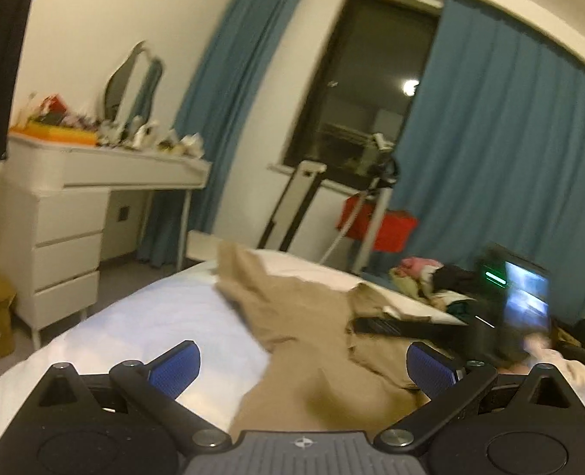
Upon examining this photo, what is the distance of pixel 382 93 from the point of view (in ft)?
5.992

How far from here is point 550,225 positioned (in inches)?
57.39

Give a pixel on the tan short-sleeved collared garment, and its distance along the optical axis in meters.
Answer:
[301, 346], 0.436 meters

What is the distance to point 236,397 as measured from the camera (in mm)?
315

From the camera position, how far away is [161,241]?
1913mm

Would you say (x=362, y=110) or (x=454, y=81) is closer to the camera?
(x=454, y=81)

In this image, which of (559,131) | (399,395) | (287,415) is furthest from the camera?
(559,131)

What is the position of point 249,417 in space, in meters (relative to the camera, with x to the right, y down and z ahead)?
(-0.045, 0.180, 0.285)

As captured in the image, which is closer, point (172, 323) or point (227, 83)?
point (172, 323)

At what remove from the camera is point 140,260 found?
196.1cm

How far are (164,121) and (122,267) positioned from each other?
917mm

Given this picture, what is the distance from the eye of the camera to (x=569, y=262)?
1462mm

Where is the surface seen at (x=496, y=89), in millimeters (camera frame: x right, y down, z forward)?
(1185, -908, 1470)

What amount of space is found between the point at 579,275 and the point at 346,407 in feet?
6.878

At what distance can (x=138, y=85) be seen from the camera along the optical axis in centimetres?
138.2

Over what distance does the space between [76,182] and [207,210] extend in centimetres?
104.1

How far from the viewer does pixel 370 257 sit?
1690 millimetres

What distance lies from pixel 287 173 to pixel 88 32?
1.366 meters
